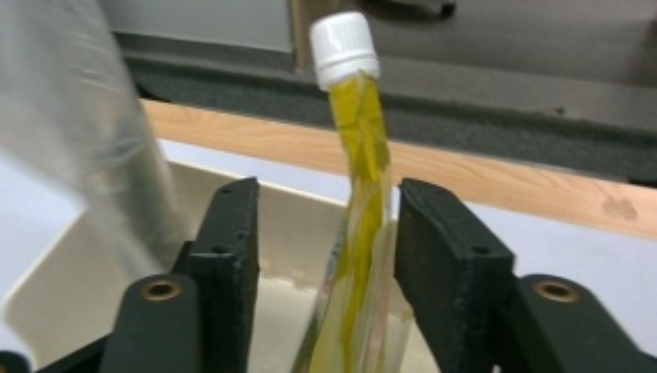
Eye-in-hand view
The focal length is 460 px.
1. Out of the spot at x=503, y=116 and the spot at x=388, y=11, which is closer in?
The spot at x=503, y=116 is nearer the lens.
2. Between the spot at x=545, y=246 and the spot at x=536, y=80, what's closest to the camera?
The spot at x=545, y=246 is in front.
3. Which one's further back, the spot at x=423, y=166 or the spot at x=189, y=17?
The spot at x=189, y=17 is farther.
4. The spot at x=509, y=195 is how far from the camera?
I'd say 0.40 metres.
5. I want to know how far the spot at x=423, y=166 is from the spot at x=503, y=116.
Around 1.02 metres, point to point.
